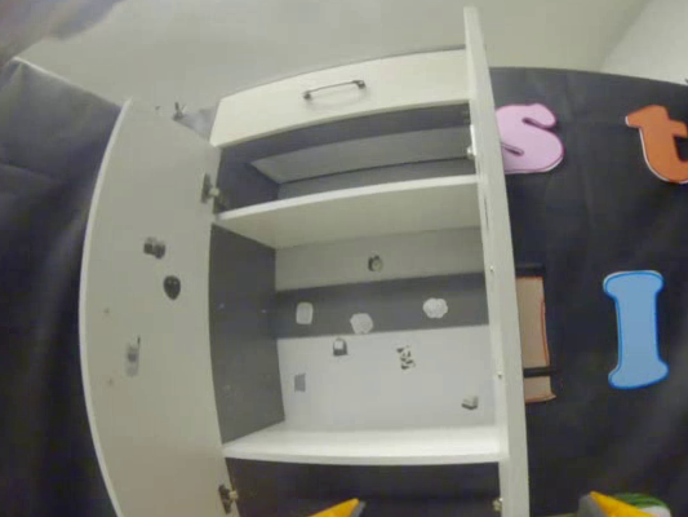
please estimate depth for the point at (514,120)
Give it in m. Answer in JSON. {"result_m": 0.959}
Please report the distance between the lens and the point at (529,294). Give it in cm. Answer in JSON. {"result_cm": 84.1}
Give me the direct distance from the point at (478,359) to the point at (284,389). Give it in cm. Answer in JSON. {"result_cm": 44.1}
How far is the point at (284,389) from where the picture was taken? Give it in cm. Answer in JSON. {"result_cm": 89.4}
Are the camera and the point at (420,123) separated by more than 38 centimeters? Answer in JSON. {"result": true}
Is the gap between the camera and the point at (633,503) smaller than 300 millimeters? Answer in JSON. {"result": false}
